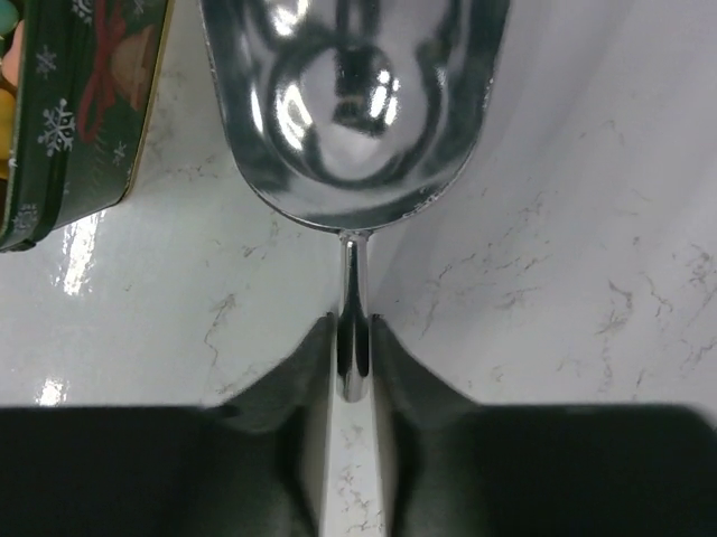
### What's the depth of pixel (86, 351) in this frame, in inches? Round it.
6

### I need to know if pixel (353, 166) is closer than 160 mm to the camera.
Yep.

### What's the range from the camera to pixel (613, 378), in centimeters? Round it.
17

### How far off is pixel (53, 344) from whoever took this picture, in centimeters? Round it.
15

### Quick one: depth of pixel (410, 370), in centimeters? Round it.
10

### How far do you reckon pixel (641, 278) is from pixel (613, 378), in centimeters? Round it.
4

